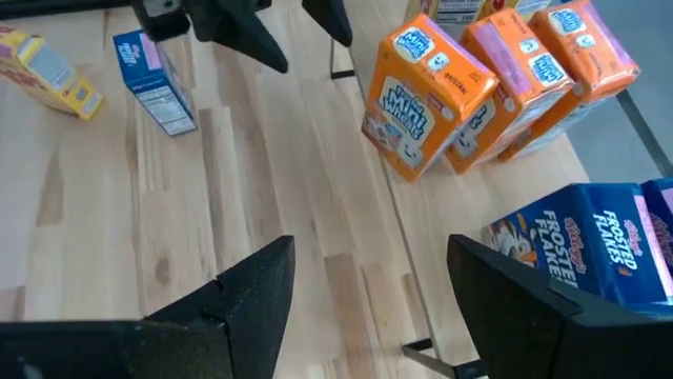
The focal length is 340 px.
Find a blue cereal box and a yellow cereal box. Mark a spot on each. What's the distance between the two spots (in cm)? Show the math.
Blue cereal box: pixel (148, 72), depth ≈ 37.4 cm
Yellow cereal box: pixel (34, 66), depth ≈ 38.4 cm
Gap across the image ≈ 13.6 cm
Depth gap = 38.4 - 37.4 = 1.0 cm
Straight-line distance = sqrt(gap across the image^2 + depth gap^2) = sqrt(13.6^2 + 1.0^2) = 13.6 cm
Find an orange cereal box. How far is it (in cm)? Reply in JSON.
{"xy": [573, 33], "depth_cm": 23.4}
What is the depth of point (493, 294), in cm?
7.9
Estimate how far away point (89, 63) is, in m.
0.514
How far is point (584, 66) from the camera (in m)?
0.227
